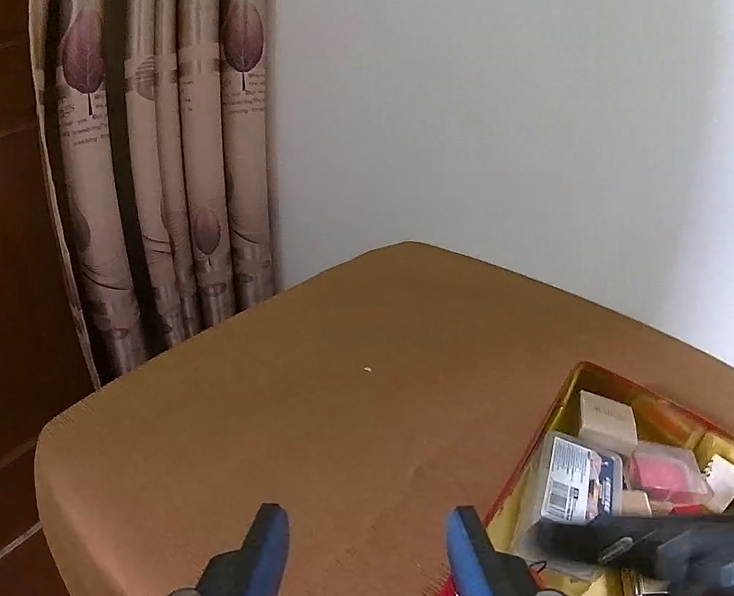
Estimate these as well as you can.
Q1. Find the brown table. Give the pixel, then the depth in mm.
A1. <300, 437>, 320mm

Q2. In terms of distance to the camera, which is greater: the spot at <344, 340> or the spot at <138, 280>?
A2. spot at <138, 280>

Q3. the spot at <334, 504> vs the patterned curtain near <169, 182>, which is further away
A3. patterned curtain near <169, 182>

Q4. Give me the depth of the spot at <659, 247>. Give it in mm.
A4. 508

